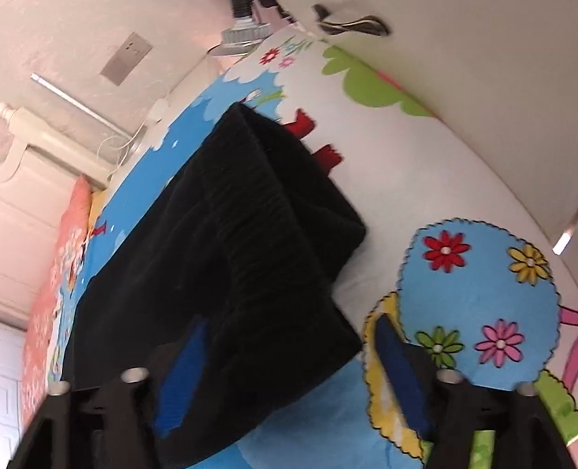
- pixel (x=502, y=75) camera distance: 0.074 m
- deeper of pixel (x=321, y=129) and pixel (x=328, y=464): pixel (x=321, y=129)
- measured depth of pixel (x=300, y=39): 0.334 m
